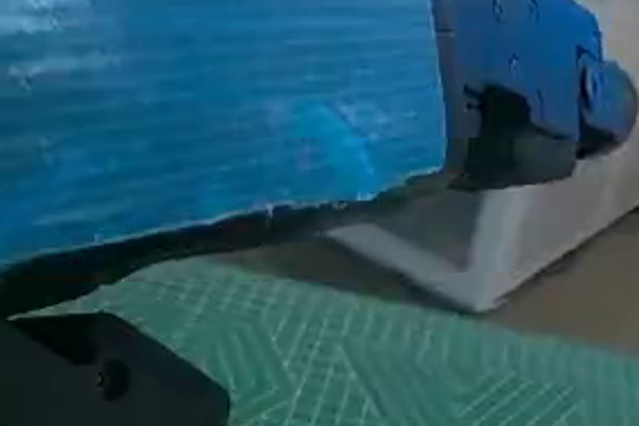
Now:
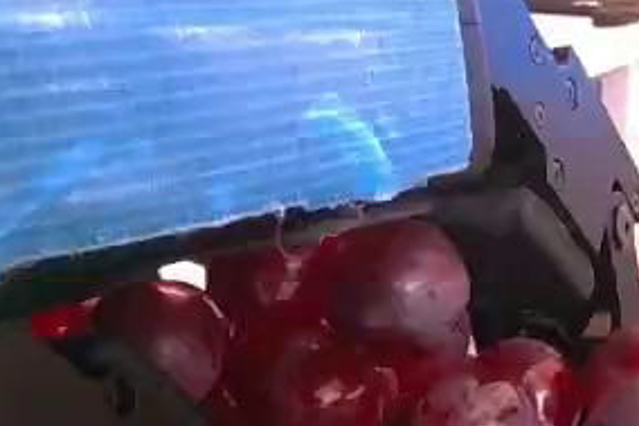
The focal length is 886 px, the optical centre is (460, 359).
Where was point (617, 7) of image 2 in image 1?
out of view
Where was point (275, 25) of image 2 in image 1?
moved
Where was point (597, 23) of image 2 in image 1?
out of view
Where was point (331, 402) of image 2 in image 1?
moved
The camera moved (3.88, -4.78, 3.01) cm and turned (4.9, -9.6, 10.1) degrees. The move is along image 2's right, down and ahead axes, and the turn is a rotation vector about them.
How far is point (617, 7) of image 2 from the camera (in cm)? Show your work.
Match in image 1: out of view, so can't triangulate
Depth: about 148.5 cm
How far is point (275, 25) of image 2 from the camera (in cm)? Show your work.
Match in image 1: it moved, so can't triangulate
Depth: about 6.3 cm
